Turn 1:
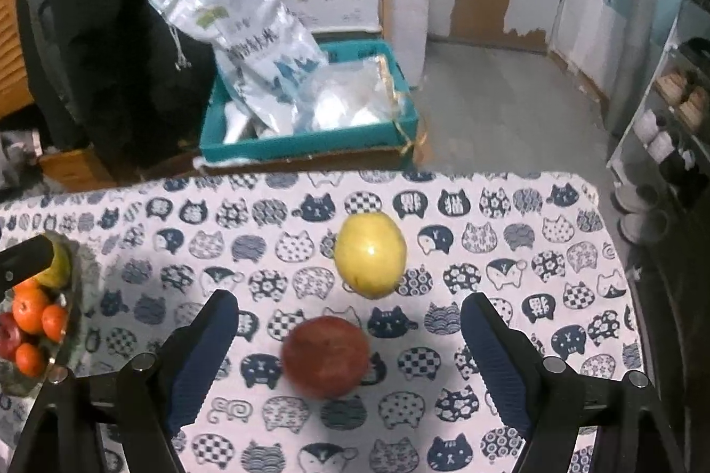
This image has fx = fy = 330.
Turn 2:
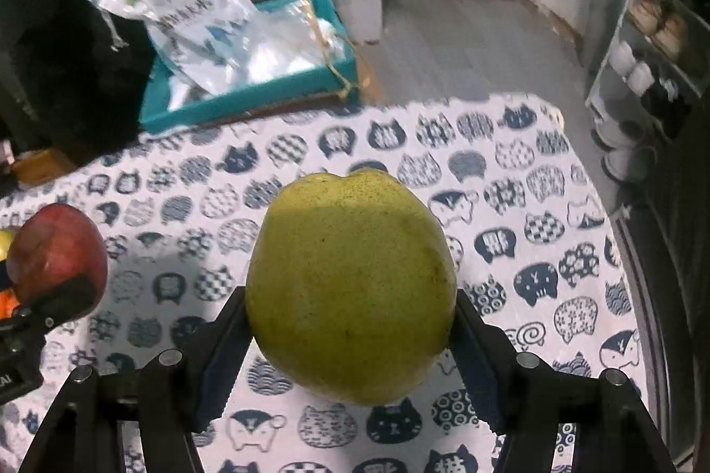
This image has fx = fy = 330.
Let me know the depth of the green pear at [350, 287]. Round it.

8 centimeters

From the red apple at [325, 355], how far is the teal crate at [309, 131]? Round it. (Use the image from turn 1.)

37 centimeters

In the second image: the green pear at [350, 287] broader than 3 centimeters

Yep

